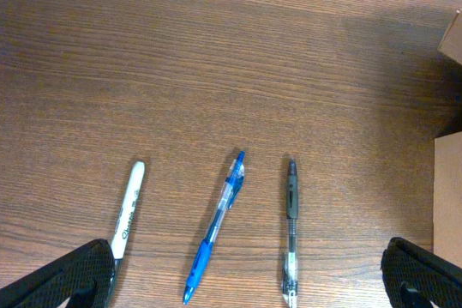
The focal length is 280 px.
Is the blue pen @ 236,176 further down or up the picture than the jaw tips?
Up.

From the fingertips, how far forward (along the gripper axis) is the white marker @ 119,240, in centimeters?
Around 11.2 centimeters.

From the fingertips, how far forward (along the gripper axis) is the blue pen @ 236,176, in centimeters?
Around 15.5 centimeters.

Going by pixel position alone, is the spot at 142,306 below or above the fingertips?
Below.

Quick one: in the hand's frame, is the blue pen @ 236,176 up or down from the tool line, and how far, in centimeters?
6.0 centimeters down.

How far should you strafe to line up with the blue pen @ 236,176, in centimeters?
1.5 centimeters to the left.

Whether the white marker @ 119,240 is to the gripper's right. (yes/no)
No.

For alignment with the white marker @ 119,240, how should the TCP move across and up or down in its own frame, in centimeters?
11.5 centimeters to the left, 10.0 centimeters down.

